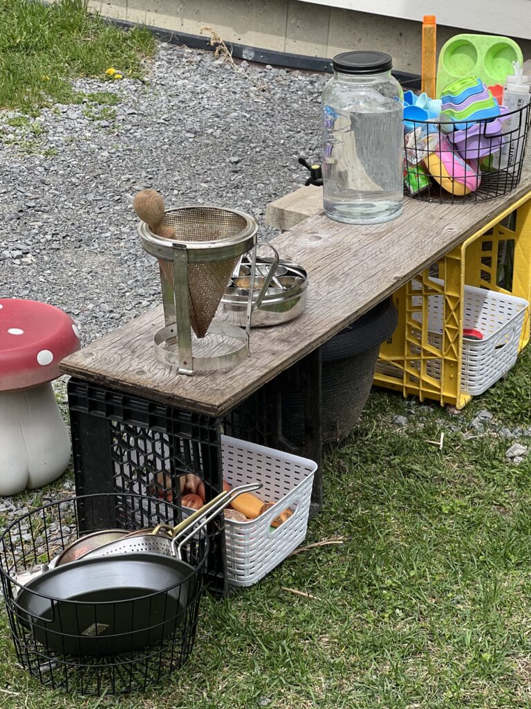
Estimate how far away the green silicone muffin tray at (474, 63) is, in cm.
435.9
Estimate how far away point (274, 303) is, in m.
3.109
